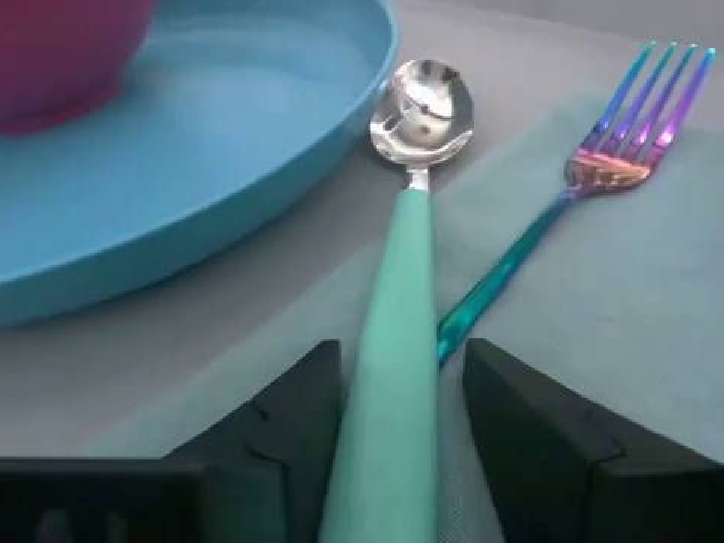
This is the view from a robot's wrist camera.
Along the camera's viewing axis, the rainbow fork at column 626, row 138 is 0.143 metres out.
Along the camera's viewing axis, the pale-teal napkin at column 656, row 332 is 0.108 metres out.
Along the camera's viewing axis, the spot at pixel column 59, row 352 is 0.103 metres out.
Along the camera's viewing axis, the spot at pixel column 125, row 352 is 0.103 metres out.
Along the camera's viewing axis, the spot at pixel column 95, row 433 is 0.089 metres out.
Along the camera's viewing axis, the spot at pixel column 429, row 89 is 0.169 metres out.
